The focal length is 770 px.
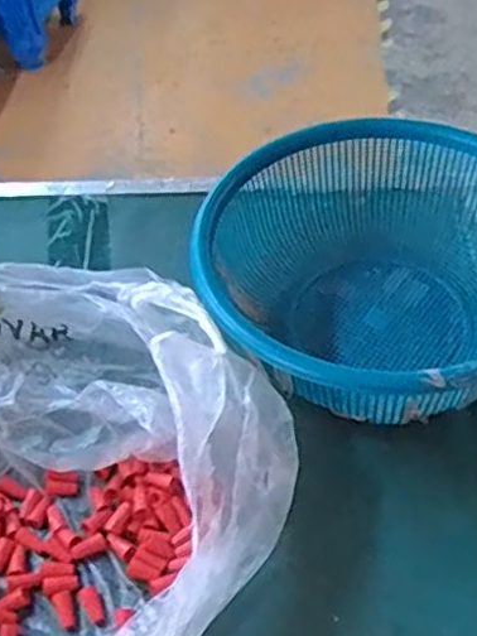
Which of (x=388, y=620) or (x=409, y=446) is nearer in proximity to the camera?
(x=388, y=620)

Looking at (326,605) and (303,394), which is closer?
(326,605)

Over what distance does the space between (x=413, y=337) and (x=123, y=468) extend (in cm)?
26.0

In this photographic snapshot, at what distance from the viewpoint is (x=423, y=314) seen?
653 mm

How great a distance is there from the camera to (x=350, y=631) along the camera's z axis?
486mm

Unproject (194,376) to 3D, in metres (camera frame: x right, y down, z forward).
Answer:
(-0.029, 0.040, 0.520)

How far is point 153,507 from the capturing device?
1.761 ft

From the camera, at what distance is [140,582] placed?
513 millimetres

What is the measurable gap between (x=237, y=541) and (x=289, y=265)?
0.273 meters

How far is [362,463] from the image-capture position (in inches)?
21.87

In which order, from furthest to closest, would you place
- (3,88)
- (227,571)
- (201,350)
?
(3,88) > (201,350) > (227,571)

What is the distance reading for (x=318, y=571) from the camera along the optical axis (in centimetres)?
51.0

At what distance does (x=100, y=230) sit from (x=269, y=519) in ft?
1.205

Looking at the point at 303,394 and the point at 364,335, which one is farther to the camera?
the point at 364,335

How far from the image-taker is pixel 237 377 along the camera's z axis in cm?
52.6

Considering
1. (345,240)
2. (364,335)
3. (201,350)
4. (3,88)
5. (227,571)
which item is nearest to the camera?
(227,571)

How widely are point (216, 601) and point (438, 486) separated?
183 mm

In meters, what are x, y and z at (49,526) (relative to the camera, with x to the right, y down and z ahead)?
(-0.133, 0.147, 0.548)

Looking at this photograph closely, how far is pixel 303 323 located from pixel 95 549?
25.1 cm

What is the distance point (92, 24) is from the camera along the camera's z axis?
263.8cm

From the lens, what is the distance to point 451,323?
0.645 meters

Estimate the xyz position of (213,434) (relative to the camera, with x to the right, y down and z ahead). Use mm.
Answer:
(-16, 75, 491)

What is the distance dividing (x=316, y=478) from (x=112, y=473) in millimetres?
147
